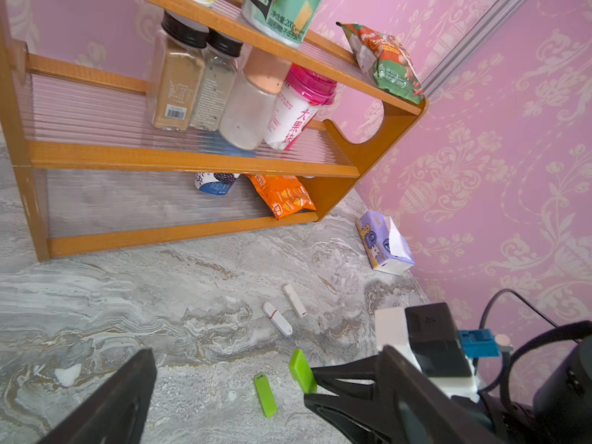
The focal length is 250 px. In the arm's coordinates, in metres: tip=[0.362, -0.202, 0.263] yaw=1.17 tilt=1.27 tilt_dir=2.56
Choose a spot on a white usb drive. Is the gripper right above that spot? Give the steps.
White usb drive: pixel (273, 313)
Where the gripper would land: (150, 427)
Error right in the image: about 0.143 m
Error up in the image: about 0.138 m
Image right, in the arm's axes = (cos(yaw), sin(yaw)) = (cos(1.17), sin(1.17)) = (0.390, 0.921)
Image up, in the arm's axes = (-sin(yaw), cos(yaw)) = (-0.921, 0.390)
Move = error right * image right + error up * image up = 0.143 * (0.390, 0.921) + 0.138 * (-0.921, 0.390) = (-0.071, 0.186) m
New position = tip + move = (0.362, -0.202) + (-0.071, 0.186) = (0.291, -0.016) m
Length of the move = sqrt((-0.071)^2 + 0.186^2) = 0.199 m
Lined up (within 0.02 m)? 0.199 >= 0.02, so no
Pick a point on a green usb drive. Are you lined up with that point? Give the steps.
Green usb drive: pixel (263, 389)
Where the gripper would land: (150, 427)
Error right in the image: about 0.128 m
Error up in the image: about 0.042 m
Image right, in the arm's axes = (cos(yaw), sin(yaw)) = (cos(1.17), sin(1.17)) = (0.390, 0.921)
Image up, in the arm's axes = (-sin(yaw), cos(yaw)) = (-0.921, 0.390)
Move = error right * image right + error up * image up = 0.128 * (0.390, 0.921) + 0.042 * (-0.921, 0.390) = (0.011, 0.134) m
New position = tip + move = (0.362, -0.202) + (0.011, 0.134) = (0.373, -0.068) m
Length of the move = sqrt(0.011^2 + 0.134^2) = 0.134 m
Lined up (within 0.02 m)? 0.134 >= 0.02, so no
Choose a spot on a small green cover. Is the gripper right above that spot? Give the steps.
Small green cover: pixel (300, 369)
Where the gripper would land: (150, 427)
Error right in the image: about 0.092 m
Error up in the image: about 0.030 m
Image right, in the arm's axes = (cos(yaw), sin(yaw)) = (cos(1.17), sin(1.17)) = (0.390, 0.921)
Image up, in the arm's axes = (-sin(yaw), cos(yaw)) = (-0.921, 0.390)
Move = error right * image right + error up * image up = 0.092 * (0.390, 0.921) + 0.030 * (-0.921, 0.390) = (0.008, 0.096) m
New position = tip + move = (0.362, -0.202) + (0.008, 0.096) = (0.370, -0.106) m
Length of the move = sqrt(0.008^2 + 0.096^2) = 0.096 m
Lined up (within 0.02 m)? 0.096 >= 0.02, so no
